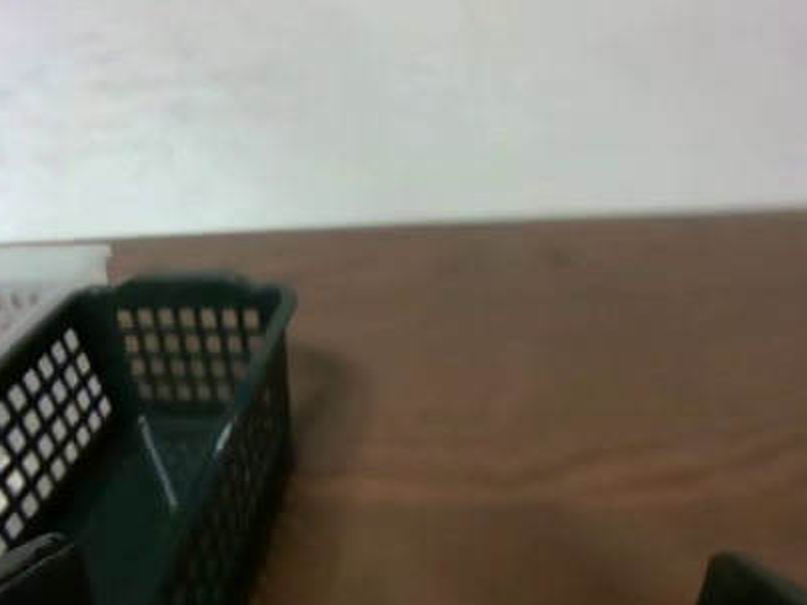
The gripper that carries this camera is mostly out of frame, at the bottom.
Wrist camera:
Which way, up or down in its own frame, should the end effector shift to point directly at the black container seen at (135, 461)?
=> Down
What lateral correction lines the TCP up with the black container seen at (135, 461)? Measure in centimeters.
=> 14.3 cm to the left
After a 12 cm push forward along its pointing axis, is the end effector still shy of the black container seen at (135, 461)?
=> Yes
